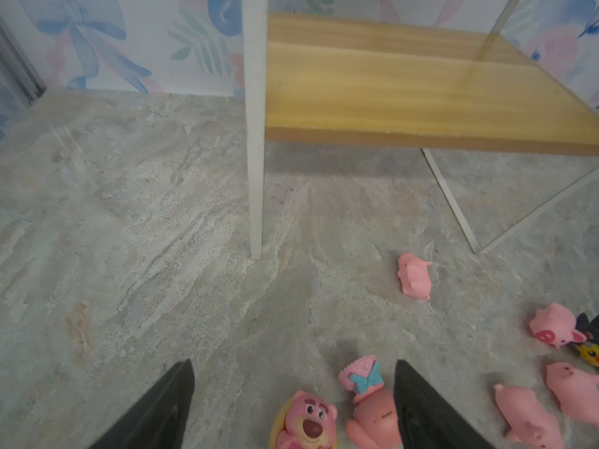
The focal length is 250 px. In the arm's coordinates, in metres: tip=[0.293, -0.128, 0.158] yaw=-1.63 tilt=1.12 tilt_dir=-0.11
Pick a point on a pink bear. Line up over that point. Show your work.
Pink bear: at (304, 424)
Spot straight below the gripper: (275, 404)
Gap right in the image ≈ 0.021 m
Gap up in the image ≈ -0.014 m
Image right, in the arm's axes = (cos(yaw), sin(yaw)) = (cos(-1.63), sin(-1.63)) = (-0.059, -0.998)
Image up, in the arm's axes = (-sin(yaw), cos(yaw)) = (0.998, -0.059)
Move = gap right × image right + gap up × image up = 0.021 × (-0.059, -0.998) + (-0.014) × (0.998, -0.059) = (-0.015, -0.020) m
Goal = tip + move = (0.293, -0.128) + (-0.015, -0.020) = (0.278, -0.148) m
Distance to move = √((-0.015)² + (-0.020)²) = 0.025 m
Lined up before the move (within 0.02 m)? 0.025 ≥ 0.02, so no
